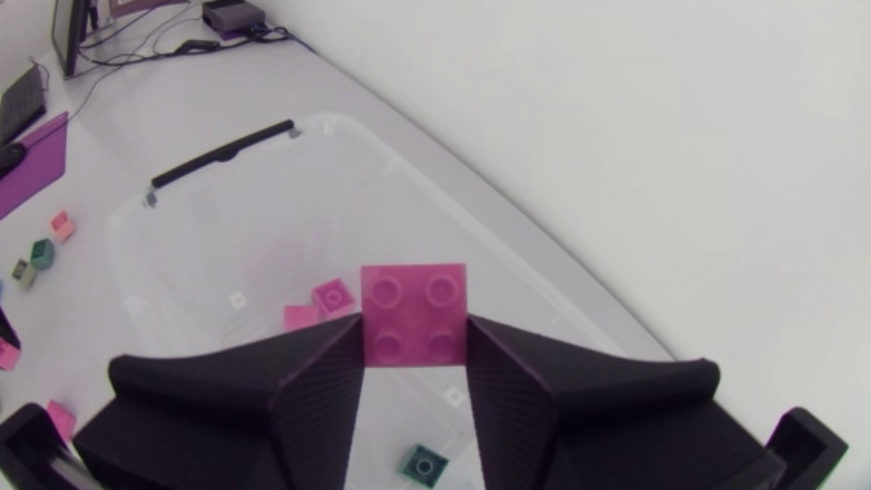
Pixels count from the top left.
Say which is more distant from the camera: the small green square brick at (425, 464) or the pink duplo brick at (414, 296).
small green square brick
